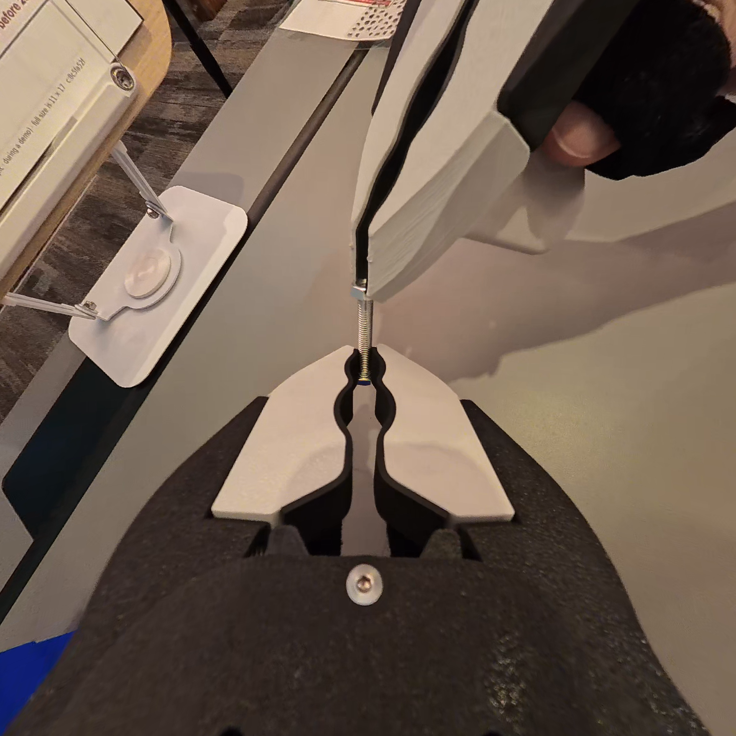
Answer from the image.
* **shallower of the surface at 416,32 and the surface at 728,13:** the surface at 728,13
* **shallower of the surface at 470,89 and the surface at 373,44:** the surface at 470,89
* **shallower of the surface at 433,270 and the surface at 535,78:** the surface at 535,78
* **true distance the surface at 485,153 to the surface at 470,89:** 0.015 m
